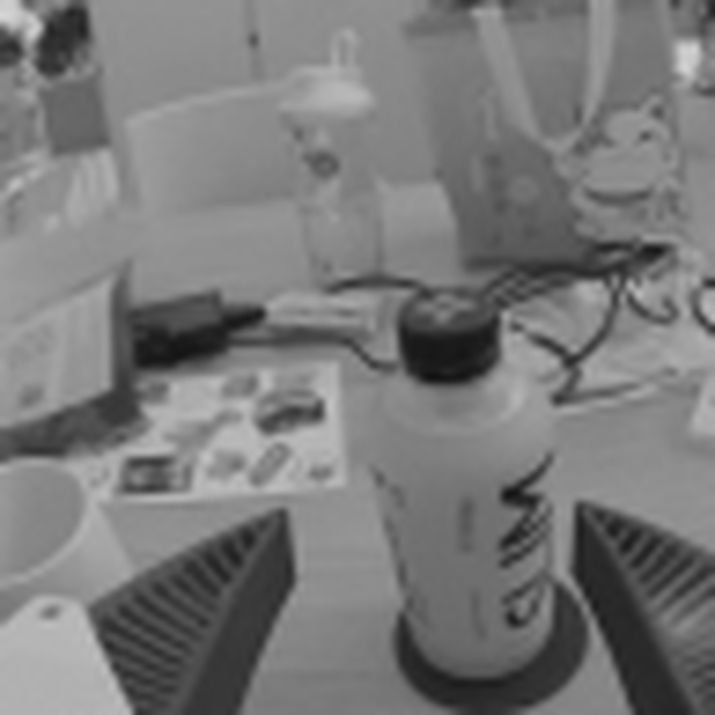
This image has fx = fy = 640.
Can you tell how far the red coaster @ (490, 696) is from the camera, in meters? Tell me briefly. 0.25m from the camera.
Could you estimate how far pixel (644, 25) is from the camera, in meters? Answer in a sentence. Pixel (644, 25) sits about 0.47m away.
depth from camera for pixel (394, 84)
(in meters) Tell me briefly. About 2.71m.
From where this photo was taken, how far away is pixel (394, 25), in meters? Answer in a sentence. I'd say 2.58m.
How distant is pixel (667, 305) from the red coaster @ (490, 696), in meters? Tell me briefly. Estimated: 0.36m.
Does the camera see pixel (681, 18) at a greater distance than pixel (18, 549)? Yes
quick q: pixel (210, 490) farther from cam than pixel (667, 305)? No
